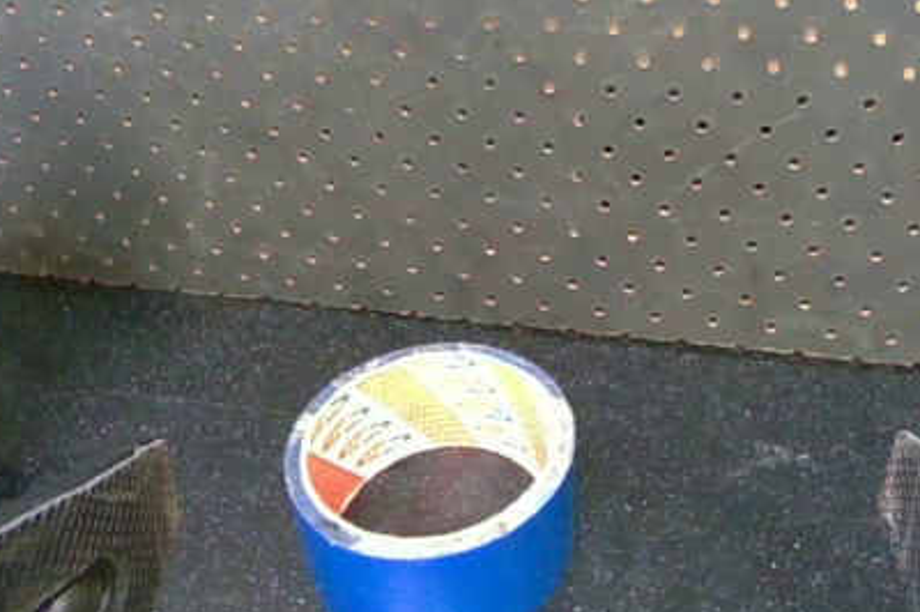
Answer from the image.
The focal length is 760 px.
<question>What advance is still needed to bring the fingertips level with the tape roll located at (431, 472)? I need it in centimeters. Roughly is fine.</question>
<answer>In the pointing direction, the distance still to close between the jaws and the tape roll located at (431, 472) is 13 cm.</answer>
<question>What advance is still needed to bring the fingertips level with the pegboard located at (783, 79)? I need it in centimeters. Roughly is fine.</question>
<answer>In the pointing direction, the distance still to close between the jaws and the pegboard located at (783, 79) is 21 cm.</answer>
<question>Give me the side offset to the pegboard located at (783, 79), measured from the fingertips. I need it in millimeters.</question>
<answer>Compared with the fingertips, the pegboard located at (783, 79) sits off to the side by 94 mm right.</answer>
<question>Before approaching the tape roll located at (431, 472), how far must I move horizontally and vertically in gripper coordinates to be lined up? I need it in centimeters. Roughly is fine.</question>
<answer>The in-plane displacement from the gripper axis to the tape roll located at (431, 472) amounts to 4 cm left and 15 cm down.</answer>
